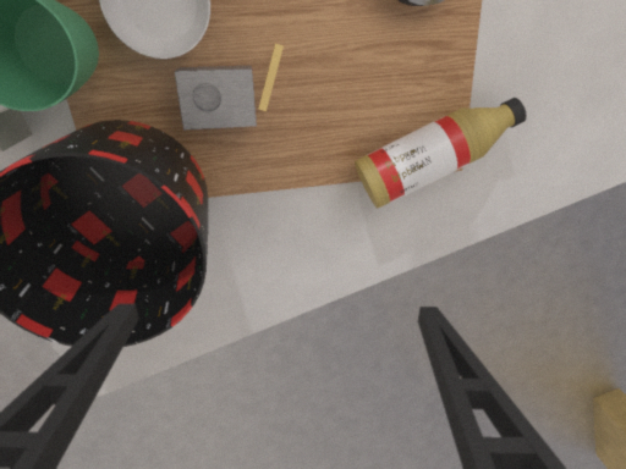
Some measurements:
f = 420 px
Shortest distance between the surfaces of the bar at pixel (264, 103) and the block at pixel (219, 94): 0.004 m
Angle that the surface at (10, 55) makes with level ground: 82°
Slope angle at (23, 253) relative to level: 87°
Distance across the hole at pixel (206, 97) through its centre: 0.027 m
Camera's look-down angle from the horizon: 62°
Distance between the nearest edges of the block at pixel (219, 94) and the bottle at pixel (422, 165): 0.116 m
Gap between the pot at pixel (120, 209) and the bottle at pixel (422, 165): 0.166 m
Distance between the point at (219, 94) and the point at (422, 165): 0.221 m
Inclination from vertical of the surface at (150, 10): 90°
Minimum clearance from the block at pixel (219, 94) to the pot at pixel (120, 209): 0.021 m
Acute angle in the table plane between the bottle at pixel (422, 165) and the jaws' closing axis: 25°
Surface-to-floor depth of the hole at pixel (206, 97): 0.012 m
